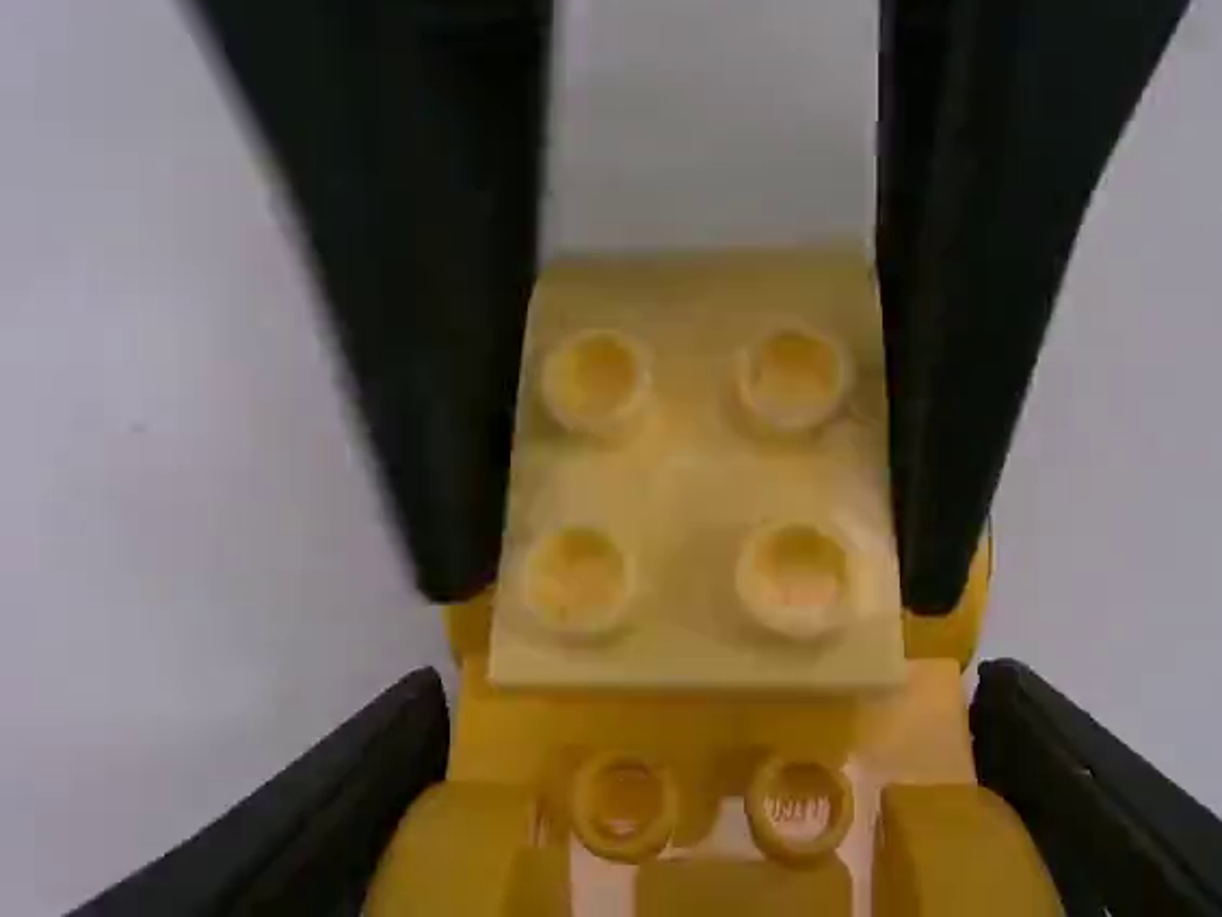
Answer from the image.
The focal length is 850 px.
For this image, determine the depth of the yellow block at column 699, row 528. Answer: 77 mm
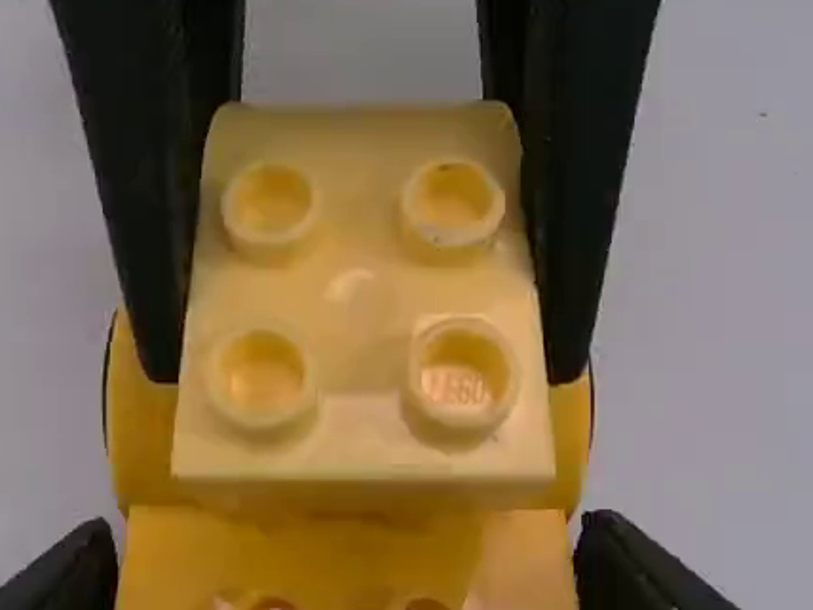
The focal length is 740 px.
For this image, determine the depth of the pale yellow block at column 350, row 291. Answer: 72 mm
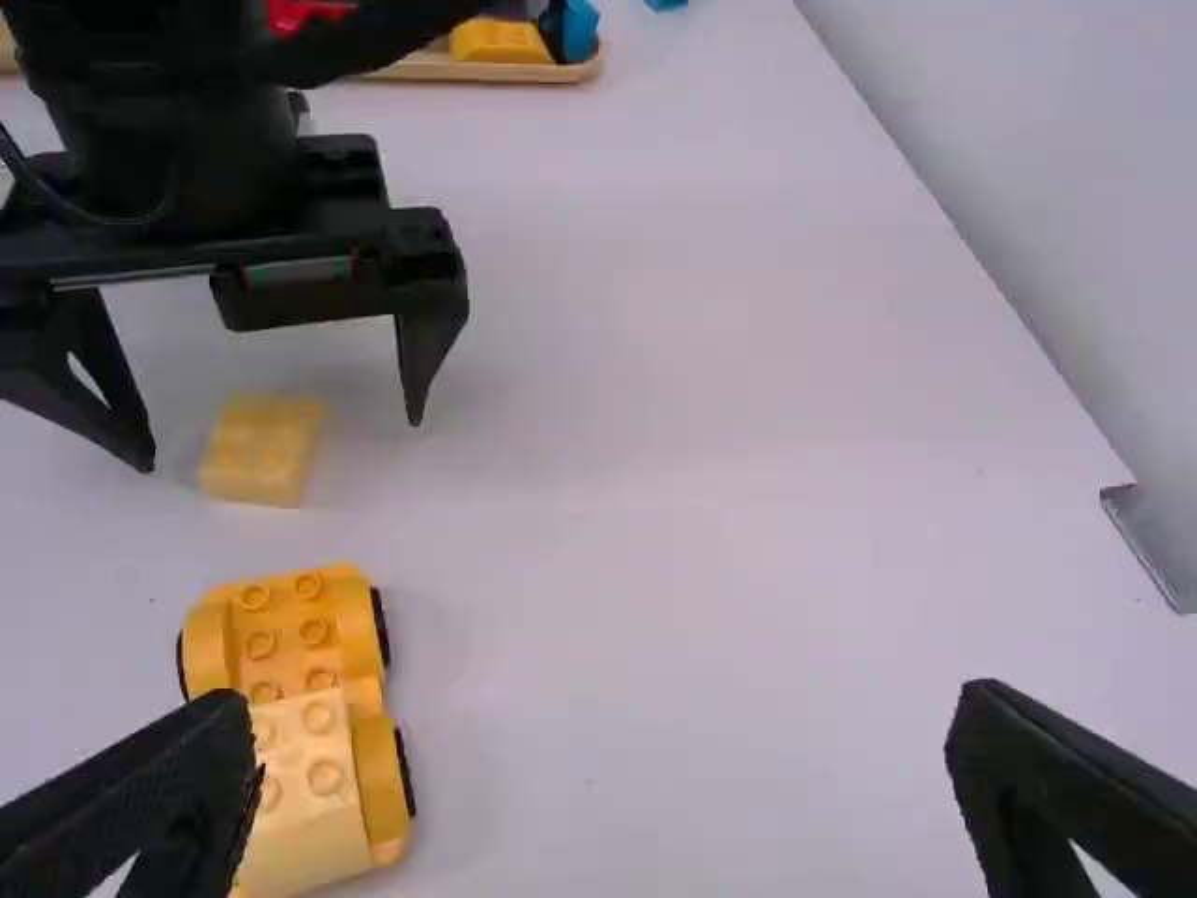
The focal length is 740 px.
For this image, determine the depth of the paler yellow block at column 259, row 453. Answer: 268 mm
